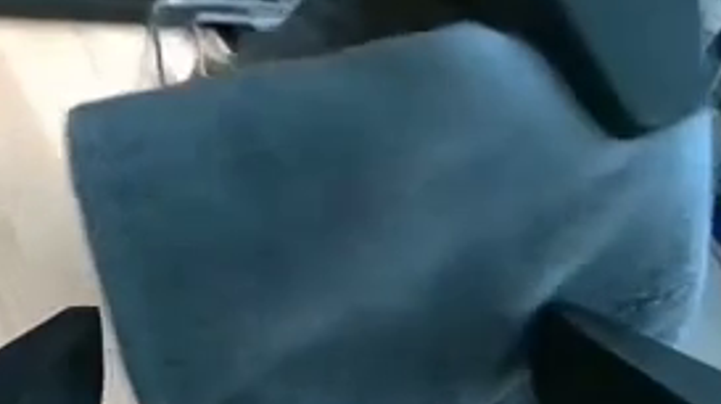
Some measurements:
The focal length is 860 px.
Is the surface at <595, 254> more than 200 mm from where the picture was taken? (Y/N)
N.

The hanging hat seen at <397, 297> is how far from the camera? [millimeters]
About 96 mm.

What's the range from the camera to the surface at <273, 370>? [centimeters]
About 9.3 cm.

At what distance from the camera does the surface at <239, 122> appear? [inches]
About 3.4 in.

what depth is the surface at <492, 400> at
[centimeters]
About 10.7 cm.

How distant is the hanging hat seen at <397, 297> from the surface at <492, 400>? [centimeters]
About 2.1 cm.

